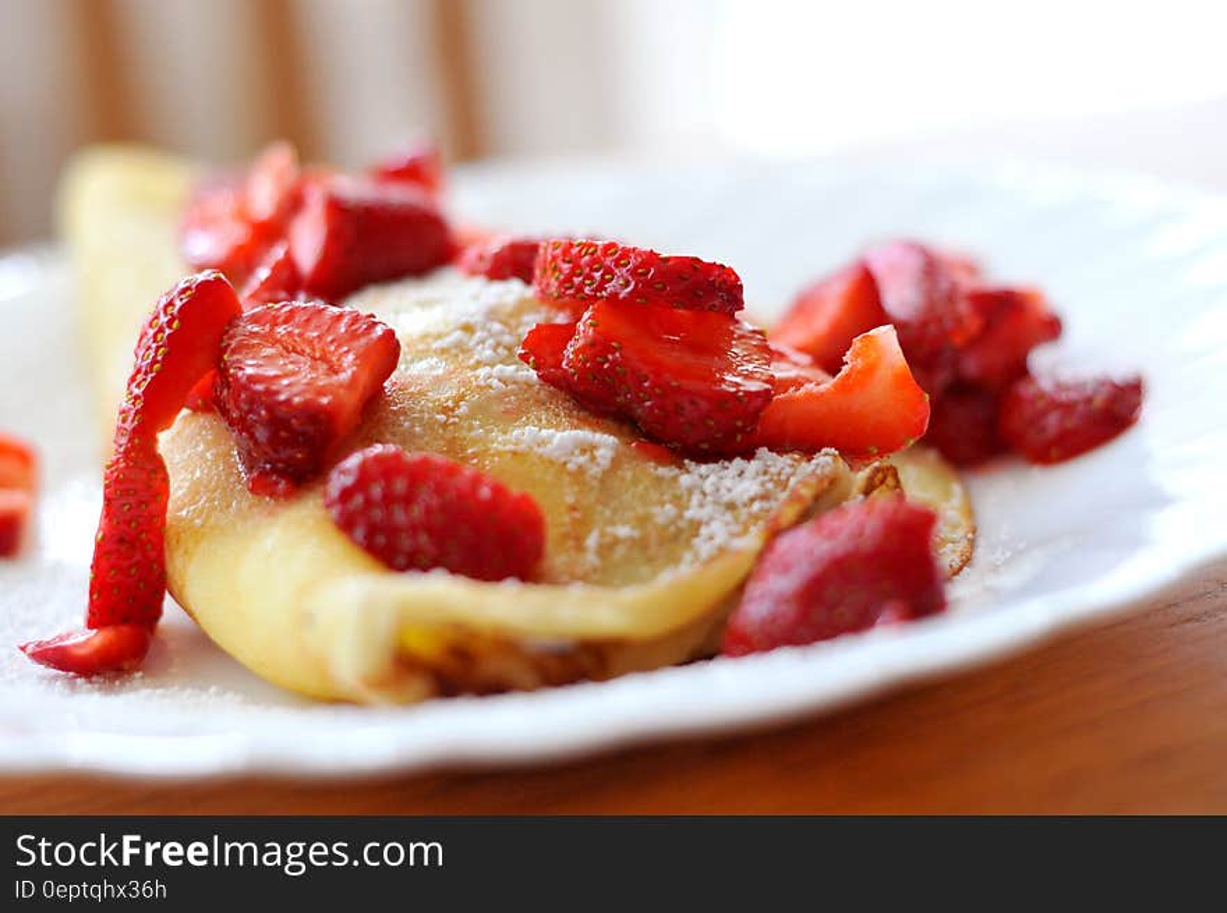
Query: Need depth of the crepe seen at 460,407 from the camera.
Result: ~31.4 cm
